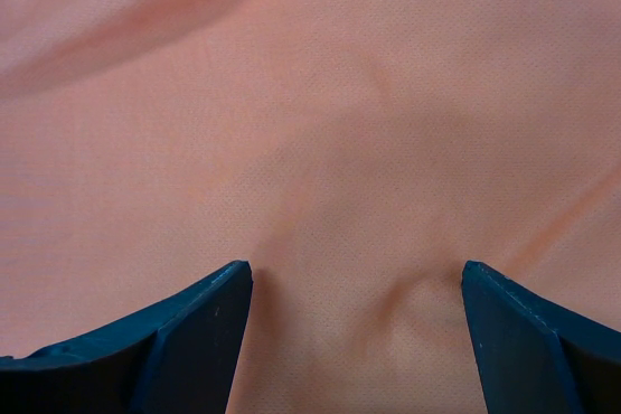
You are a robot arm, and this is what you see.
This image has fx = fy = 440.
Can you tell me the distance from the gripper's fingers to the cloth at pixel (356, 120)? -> Around 0.055 m, I'd say.
